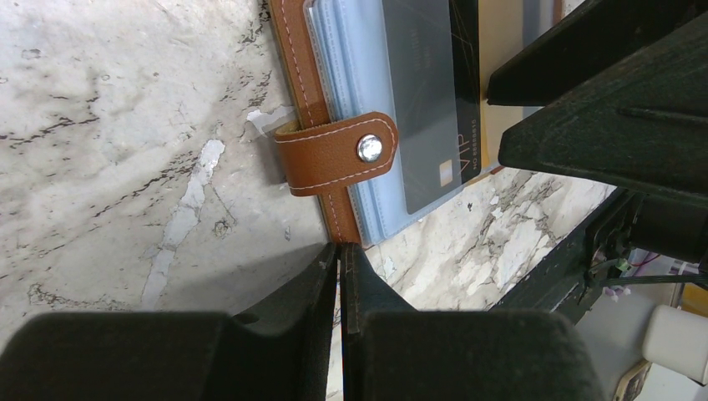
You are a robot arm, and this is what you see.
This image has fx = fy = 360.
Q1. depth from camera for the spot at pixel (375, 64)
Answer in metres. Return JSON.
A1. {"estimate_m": 0.126}

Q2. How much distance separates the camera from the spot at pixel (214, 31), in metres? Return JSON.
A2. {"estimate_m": 0.104}

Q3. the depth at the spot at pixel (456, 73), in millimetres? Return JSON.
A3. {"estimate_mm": 151}

